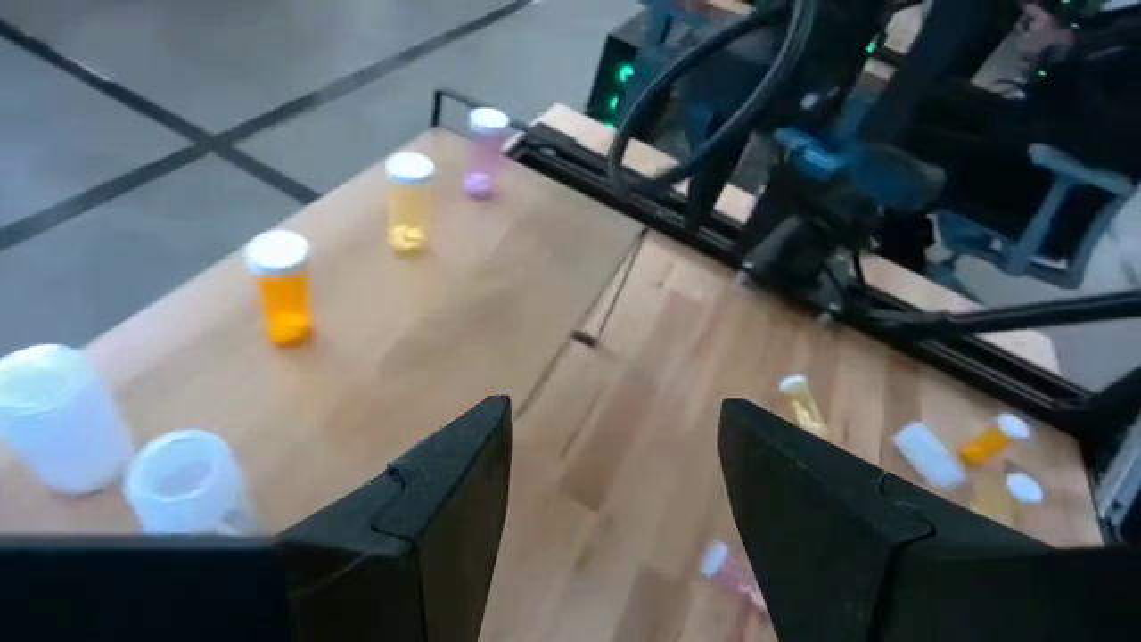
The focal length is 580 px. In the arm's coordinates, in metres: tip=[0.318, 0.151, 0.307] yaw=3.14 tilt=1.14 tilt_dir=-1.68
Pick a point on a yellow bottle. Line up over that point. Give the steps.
Yellow bottle: at (275, 250)
Going straight down, the gripper lands: below the image
Offset right in the image ~ -0.129 m
Offset up in the image ~ 0.152 m
Image right, in the arm's axes = (cos(yaw), sin(yaw)) = (cos(3.14), sin(3.14)) = (-1.000, 0.002)
Image up, in the arm's axes = (-sin(yaw), cos(yaw)) = (-0.002, -1.000)
Move = offset right * image right + offset up * image up = -0.129 * (-1.000, 0.002) + 0.152 * (-0.002, -1.000) = (0.129, -0.152) m
Target = tip + move = (0.318, 0.151) + (0.129, -0.152) = (0.447, -0.001) m
Distance to move = sqrt(0.129**2 + (-0.152)**2) = 0.199 m
Lined up before the move (within 0.02 m)? 0.199 >= 0.02, so no
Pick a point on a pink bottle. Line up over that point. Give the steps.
Pink bottle: at (489, 123)
Going straight down, the gripper lands: below the image
Offset right in the image ~ -0.046 m
Offset up in the image ~ 0.316 m
Image right, in the arm's axes = (cos(yaw), sin(yaw)) = (cos(3.14), sin(3.14)) = (-1.000, 0.002)
Image up, in the arm's axes = (-sin(yaw), cos(yaw)) = (-0.002, -1.000)
Move = offset right * image right + offset up * image up = -0.046 * (-1.000, 0.002) + 0.316 * (-0.002, -1.000) = (0.045, -0.316) m
Target = tip + move = (0.318, 0.151) + (0.045, -0.316) = (0.363, -0.165) m
Distance to move = sqrt(0.045**2 + (-0.316)**2) = 0.319 m
Lined up before the move (within 0.02 m)? 0.319 >= 0.02, so no
